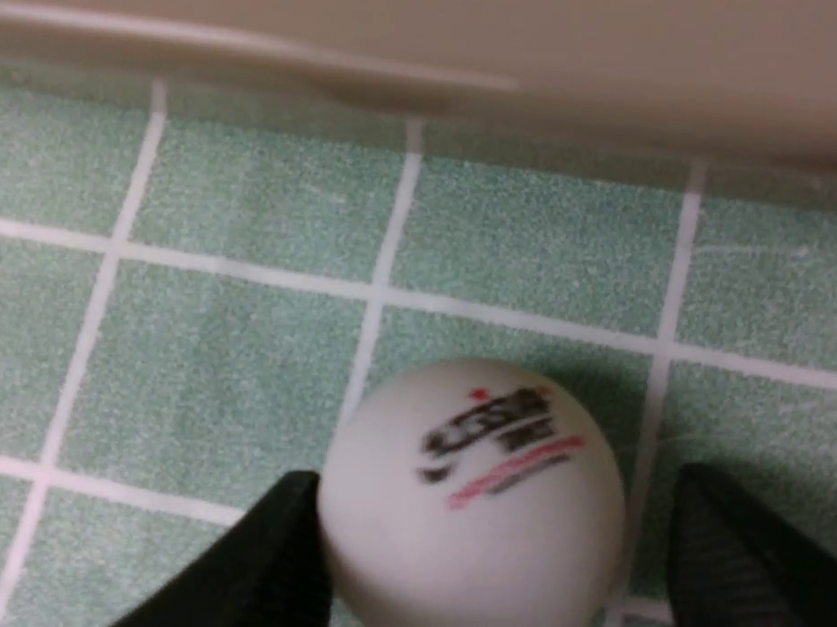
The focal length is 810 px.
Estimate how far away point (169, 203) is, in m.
0.149
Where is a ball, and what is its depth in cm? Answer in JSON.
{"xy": [470, 493], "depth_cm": 9.5}
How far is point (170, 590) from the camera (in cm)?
8.4
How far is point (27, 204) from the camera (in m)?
0.152
